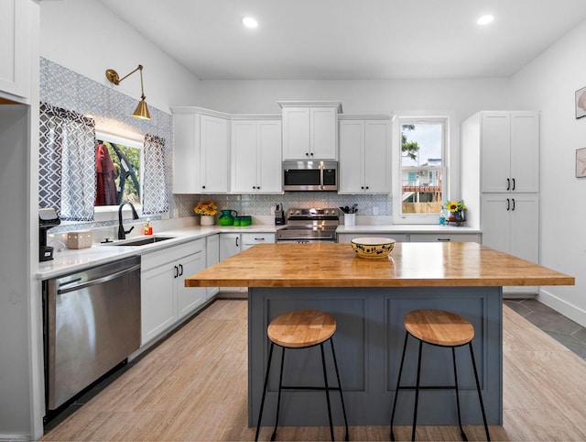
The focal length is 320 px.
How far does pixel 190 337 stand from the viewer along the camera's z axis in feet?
10.1

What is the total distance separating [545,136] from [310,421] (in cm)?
424

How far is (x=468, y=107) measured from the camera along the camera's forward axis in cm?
459

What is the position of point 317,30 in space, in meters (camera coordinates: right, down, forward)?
(0.26, -2.00, 3.37)

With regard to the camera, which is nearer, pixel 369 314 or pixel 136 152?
pixel 369 314

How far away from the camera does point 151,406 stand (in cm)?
203

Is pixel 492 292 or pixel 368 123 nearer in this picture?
pixel 492 292

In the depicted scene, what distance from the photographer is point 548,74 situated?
381cm

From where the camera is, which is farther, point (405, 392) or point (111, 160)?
point (111, 160)

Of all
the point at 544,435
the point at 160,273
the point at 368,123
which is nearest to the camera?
the point at 544,435

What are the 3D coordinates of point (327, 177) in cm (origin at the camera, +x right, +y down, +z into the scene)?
(47, -60, 440)

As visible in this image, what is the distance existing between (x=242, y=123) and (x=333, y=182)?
4.99 ft

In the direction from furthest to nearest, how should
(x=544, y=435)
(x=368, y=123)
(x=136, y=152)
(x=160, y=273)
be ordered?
1. (x=368, y=123)
2. (x=136, y=152)
3. (x=160, y=273)
4. (x=544, y=435)

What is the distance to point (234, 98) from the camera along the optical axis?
15.6 ft

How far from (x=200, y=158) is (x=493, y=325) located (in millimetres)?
3646

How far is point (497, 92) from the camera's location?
4570 mm

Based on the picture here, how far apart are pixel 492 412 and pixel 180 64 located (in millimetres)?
4784

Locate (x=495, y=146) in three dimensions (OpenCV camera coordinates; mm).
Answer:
(2552, -939, 4020)

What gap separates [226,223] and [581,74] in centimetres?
445

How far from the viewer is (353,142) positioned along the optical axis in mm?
4375

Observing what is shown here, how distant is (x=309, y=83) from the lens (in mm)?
4695

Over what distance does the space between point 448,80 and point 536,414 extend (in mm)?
4239

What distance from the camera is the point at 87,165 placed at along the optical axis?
2717 mm
